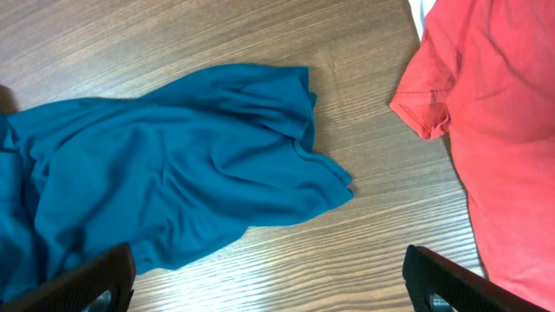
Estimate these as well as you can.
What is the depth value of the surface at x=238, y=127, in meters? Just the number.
0.358

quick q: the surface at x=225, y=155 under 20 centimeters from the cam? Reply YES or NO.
NO

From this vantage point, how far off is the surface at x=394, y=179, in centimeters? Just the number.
35.8

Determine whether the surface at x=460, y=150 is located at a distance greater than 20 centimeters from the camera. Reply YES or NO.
YES

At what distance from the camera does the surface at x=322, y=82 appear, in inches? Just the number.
13.9

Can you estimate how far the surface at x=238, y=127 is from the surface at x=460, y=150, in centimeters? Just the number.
27.0

